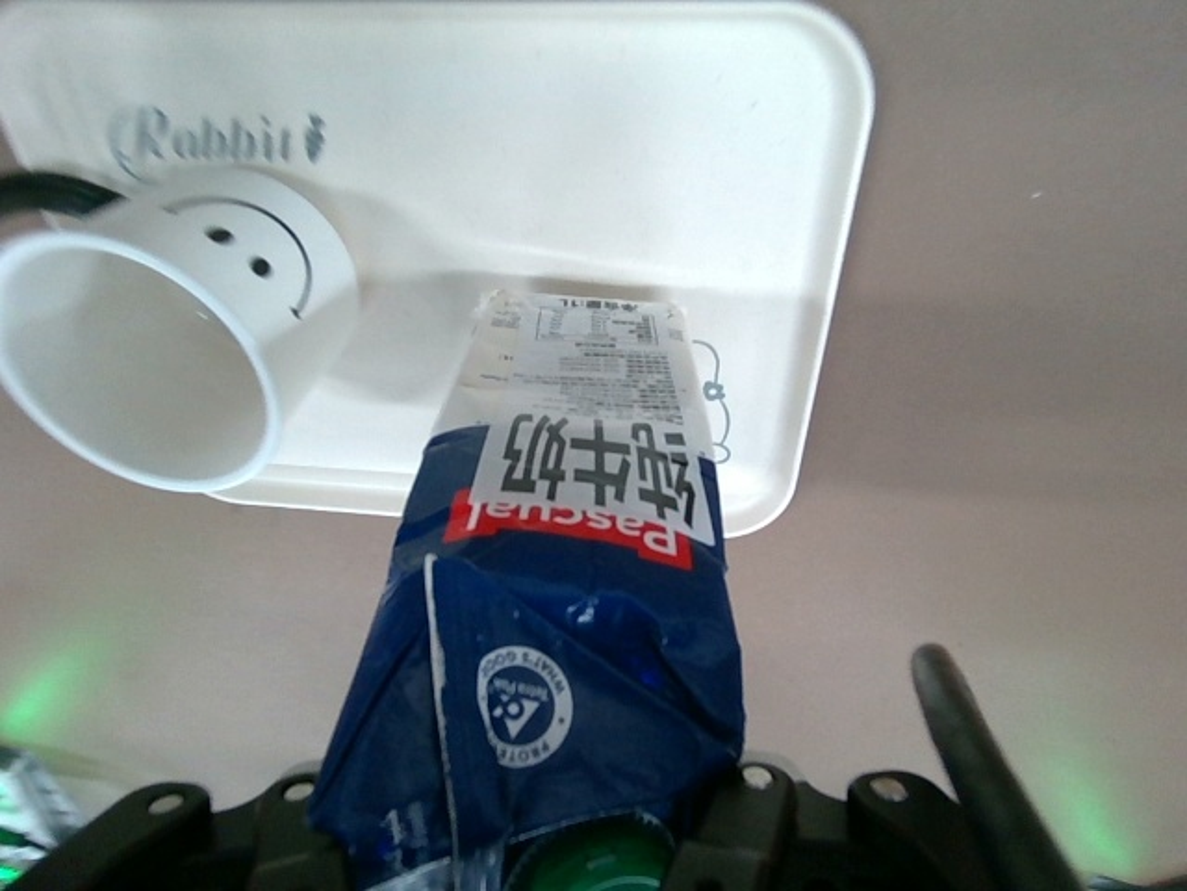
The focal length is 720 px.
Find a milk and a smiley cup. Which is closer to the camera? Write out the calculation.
Milk: pixel (577, 559), depth: about 13.1 cm
Smiley cup: pixel (169, 355), depth: about 27.7 cm
Depths: 13.1 < 27.7
Closer to the camera: milk
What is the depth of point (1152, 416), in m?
0.294
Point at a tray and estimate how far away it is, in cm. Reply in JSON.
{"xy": [612, 186], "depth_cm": 25.9}
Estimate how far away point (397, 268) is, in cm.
28.8
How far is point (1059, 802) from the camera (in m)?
0.470
